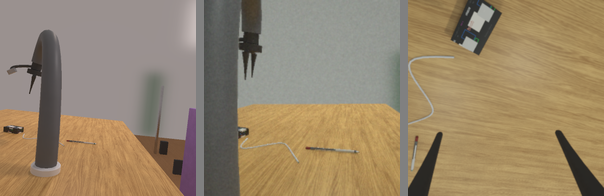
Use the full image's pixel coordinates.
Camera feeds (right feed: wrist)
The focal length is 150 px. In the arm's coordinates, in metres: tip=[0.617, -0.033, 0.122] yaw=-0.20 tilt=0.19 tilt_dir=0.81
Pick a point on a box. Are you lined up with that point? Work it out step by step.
Box: at (475, 25)
Where the gripper would land: (479, 59)
Error right in the picture: about -0.006 m
Error up in the picture: about 0.065 m
Picture right, in the arm's axes = (cos(yaw), sin(yaw)) = (cos(-0.20), sin(-0.20)) = (0.980, -0.199)
Picture up, in the arm's axes = (-sin(yaw), cos(yaw)) = (0.199, 0.980)
Move = error right * picture right + error up * picture up = -0.006 * (0.980, -0.199) + 0.065 * (0.199, 0.980) = (0.007, 0.065) m
Goal = tip + move = (0.617, -0.033) + (0.007, 0.065) = (0.624, 0.032) m
Length of the move = sqrt(0.007^2 + 0.065^2) = 0.065 m
Lined up (within 0.02 m)? 0.065 >= 0.02, so no
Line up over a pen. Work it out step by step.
Pen: at (414, 153)
Where the gripper would land: (479, 59)
Error right in the picture: about -0.191 m
Error up in the picture: about -0.251 m
Picture right, in the arm's axes = (cos(yaw), sin(yaw)) = (cos(-0.20), sin(-0.20)) = (0.980, -0.199)
Picture up, in the arm's axes = (-sin(yaw), cos(yaw)) = (0.199, 0.980)
Move = error right * picture right + error up * picture up = -0.191 * (0.980, -0.199) + (-0.251) * (0.199, 0.980) = (-0.237, -0.208) m
Goal = tip + move = (0.617, -0.033) + (-0.237, -0.208) = (0.380, -0.241) m
Length of the move = sqrt((-0.237)^2 + (-0.208)^2) = 0.315 m
Lined up before the move (within 0.02 m)? 0.315 >= 0.02, so no
